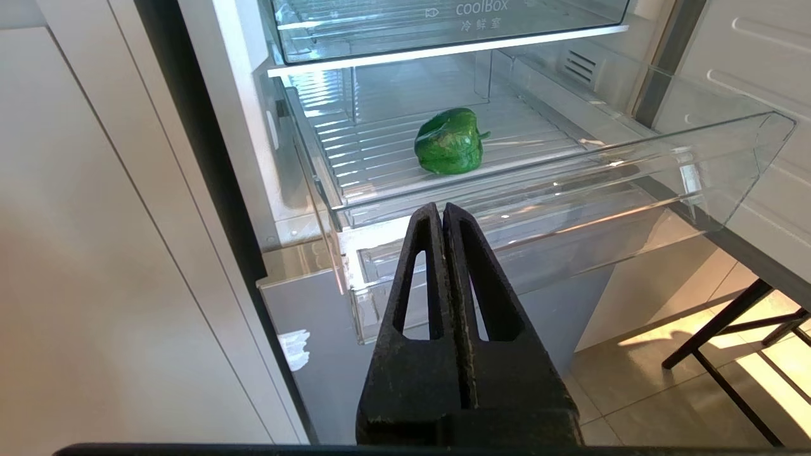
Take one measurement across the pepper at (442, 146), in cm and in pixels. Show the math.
True size ≈ 8.6 cm
Edge pixels: (417, 157), (480, 132)
Apparent size = sqrt((480 - 417)^2 + (157 - 132)^2) = 68 px
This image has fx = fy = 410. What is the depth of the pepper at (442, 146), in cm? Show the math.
Distance = focal length * true size / apparent size = 410 * 8.6 / 68 = 51.9 cm
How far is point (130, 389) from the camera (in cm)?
60.0
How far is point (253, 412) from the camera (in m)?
0.75
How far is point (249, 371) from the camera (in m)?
0.67
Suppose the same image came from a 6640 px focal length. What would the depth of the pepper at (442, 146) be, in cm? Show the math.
Distance = focal length * true size / apparent size = 6640 * 8.6 / 68 = 839.8 cm
